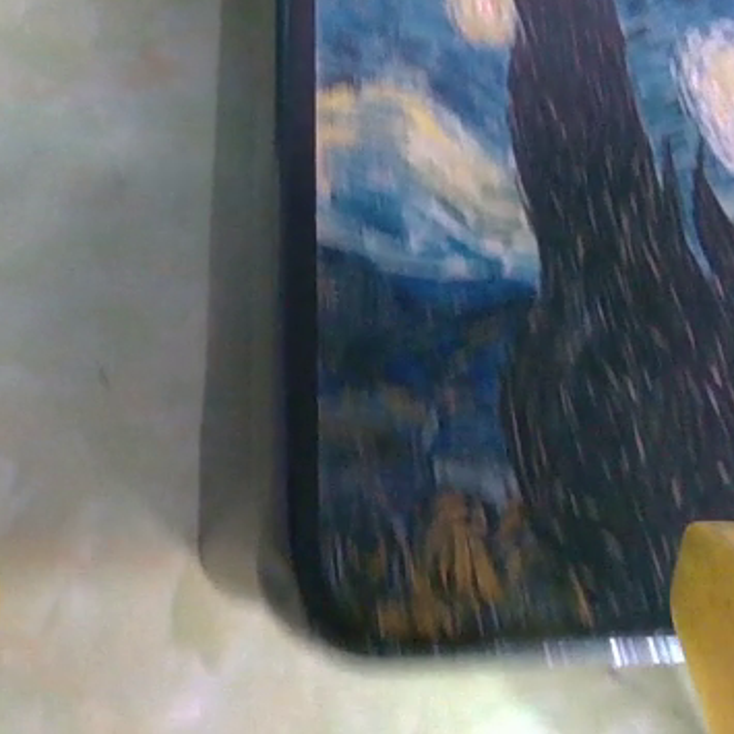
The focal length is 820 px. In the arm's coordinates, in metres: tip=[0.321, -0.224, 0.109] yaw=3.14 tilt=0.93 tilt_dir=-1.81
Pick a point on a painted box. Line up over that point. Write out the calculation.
Painted box: at (633, 36)
Going straight down, the gripper lands at: (312, 516)
Error right in the image ~ 0.055 m
Error up in the image ~ 0.082 m
Image right, in the arm's axes = (cos(yaw), sin(yaw)) = (cos(3.14), sin(3.14)) = (-1.000, 0.002)
Image up, in the arm's axes = (-sin(yaw), cos(yaw)) = (-0.002, -1.000)
Move = error right * image right + error up * image up = 0.055 * (-1.000, 0.002) + 0.082 * (-0.002, -1.000) = (-0.055, -0.082) m
Target = tip + move = (0.321, -0.224) + (-0.055, -0.082) = (0.266, -0.306) m
Length of the move = sqrt((-0.055)**2 + (-0.082)**2) = 0.099 m
Lined up already (within 0.02 m)? 0.099 >= 0.02, so no
